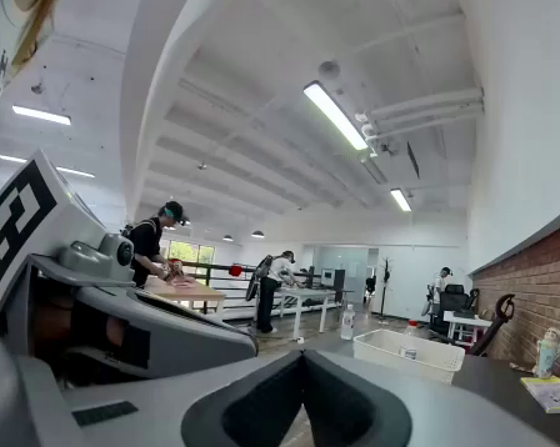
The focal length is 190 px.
which is deeper pixel (140,202) or pixel (309,105)
Answer in a sentence.
Pixel (140,202) is further.
depth from camera for pixel (271,142)
Tell me briefly.
Somewhere near 3.96m.
For pixel (346,249) and pixel (311,105), which is farther from the camera? Tell me briefly.
Pixel (346,249).
Find the real distance, not the image one, between pixel (223,98) and pixel (271,142). Answer in a sentence.
My estimate is 1.43m.
How much distance separates the camera from pixel (324,236)? Answer in a sentence.
It's 6.56m away.
Would pixel (223,98) be more than 1m from the camera in this shot? (yes/no)
Yes.
